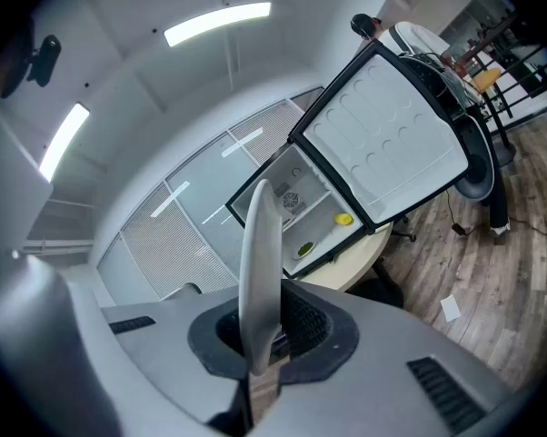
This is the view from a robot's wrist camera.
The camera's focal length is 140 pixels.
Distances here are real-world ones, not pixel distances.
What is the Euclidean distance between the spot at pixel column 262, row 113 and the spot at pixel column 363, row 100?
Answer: 1994 millimetres
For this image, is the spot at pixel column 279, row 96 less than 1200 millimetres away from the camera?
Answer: No
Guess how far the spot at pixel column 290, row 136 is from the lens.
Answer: 433 millimetres
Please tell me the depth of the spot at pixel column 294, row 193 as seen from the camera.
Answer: 713 millimetres
